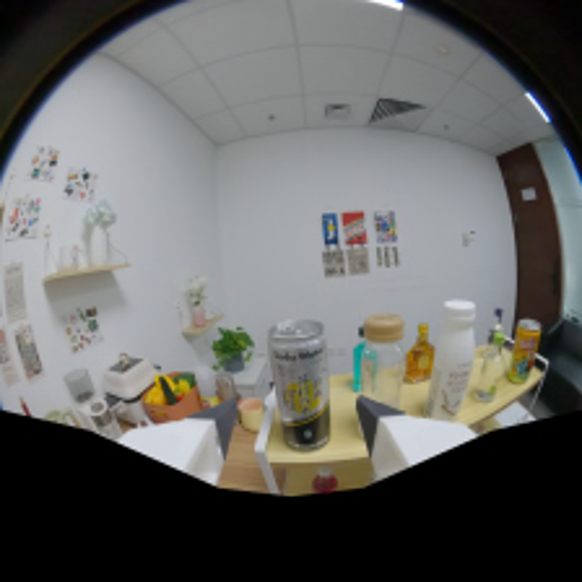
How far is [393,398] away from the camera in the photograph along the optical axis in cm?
19.7

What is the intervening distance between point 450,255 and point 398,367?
225.1 cm

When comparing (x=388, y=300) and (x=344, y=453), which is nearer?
(x=344, y=453)

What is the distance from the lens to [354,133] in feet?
5.74

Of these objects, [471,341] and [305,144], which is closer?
[471,341]

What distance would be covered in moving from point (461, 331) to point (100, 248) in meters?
0.98

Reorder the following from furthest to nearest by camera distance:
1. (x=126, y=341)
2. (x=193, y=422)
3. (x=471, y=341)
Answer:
(x=126, y=341) > (x=471, y=341) > (x=193, y=422)

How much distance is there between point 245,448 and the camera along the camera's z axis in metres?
0.56

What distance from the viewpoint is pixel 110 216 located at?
61.2 cm

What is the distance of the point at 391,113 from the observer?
139.1 centimetres

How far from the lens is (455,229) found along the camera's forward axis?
178.1cm

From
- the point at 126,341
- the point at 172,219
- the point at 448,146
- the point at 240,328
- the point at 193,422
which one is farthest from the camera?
the point at 448,146

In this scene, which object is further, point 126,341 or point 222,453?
point 126,341

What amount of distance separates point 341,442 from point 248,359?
1.28 m

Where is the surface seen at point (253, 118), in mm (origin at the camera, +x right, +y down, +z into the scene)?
(-327, -1511, 1507)

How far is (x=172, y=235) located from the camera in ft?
4.17

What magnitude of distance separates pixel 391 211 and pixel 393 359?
200.4cm

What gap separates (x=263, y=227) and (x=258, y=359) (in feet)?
3.76

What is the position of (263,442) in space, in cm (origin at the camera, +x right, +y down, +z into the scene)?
(-2.9, 16.0, 20.2)

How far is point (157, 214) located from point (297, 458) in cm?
134.9

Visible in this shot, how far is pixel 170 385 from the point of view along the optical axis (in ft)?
1.88

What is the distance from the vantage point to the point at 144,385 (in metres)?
0.63

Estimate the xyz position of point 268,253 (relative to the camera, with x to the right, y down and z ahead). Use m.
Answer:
(-0.199, -0.352, 2.005)
